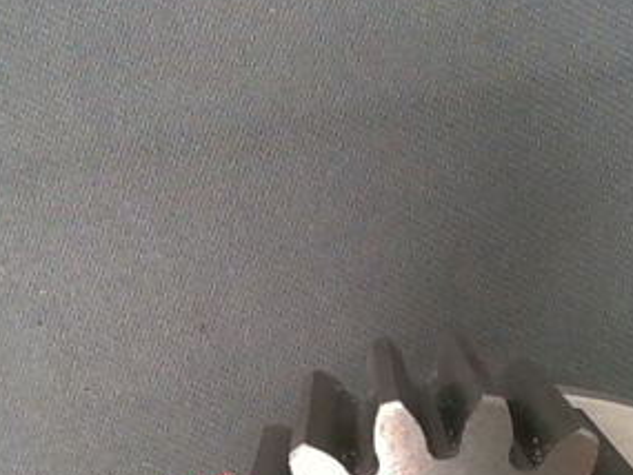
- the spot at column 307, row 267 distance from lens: 15.1 centimetres.
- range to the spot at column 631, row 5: 14.8 centimetres.
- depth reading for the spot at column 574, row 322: 15.0 centimetres.
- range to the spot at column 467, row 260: 15.0 centimetres.
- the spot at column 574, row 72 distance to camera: 14.9 centimetres.
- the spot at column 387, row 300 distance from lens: 15.1 centimetres.
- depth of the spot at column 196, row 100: 15.0 centimetres.
